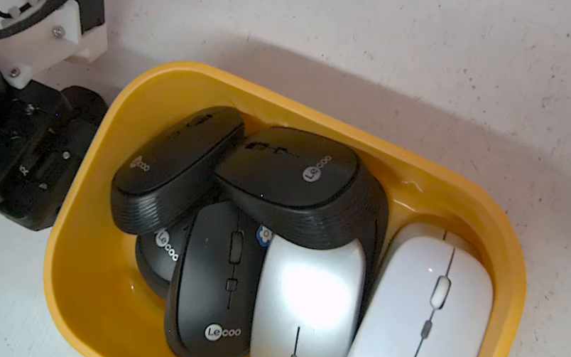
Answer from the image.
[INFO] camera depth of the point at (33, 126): 0.279m
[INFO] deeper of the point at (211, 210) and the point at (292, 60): The point at (292, 60)
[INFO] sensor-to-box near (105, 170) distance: 0.302m
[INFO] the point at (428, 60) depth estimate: 0.313m
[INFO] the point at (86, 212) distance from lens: 0.301m
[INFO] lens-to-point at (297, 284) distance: 0.264m
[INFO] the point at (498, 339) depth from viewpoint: 0.230m
